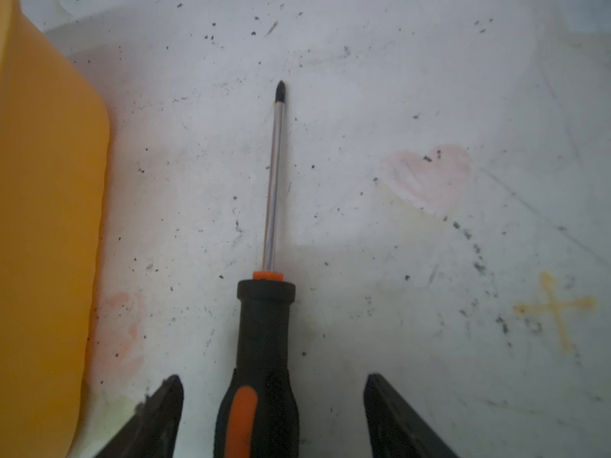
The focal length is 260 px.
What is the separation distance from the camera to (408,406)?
0.077 metres

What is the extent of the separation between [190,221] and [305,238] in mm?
64

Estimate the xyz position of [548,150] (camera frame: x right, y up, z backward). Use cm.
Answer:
(10.3, 3.1, -12.6)

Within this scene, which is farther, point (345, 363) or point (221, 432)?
point (345, 363)

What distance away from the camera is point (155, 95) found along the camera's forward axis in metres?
0.158

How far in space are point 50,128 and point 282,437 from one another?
0.154 meters

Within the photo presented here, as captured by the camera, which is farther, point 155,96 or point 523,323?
point 155,96

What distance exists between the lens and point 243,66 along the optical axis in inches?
6.13

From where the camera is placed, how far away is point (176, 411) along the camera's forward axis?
7.9 centimetres

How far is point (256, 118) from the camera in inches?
5.75

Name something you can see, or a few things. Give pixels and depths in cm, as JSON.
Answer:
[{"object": "screwdriver", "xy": [263, 337], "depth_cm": 9.4}]

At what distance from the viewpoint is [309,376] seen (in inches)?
4.37

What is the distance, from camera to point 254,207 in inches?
5.22

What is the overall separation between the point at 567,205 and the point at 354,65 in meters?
0.113

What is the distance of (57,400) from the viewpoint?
0.322ft

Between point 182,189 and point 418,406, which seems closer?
point 418,406

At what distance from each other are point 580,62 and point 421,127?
7.0 cm

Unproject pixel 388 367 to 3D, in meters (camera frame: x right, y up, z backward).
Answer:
(0.034, -0.054, -0.110)
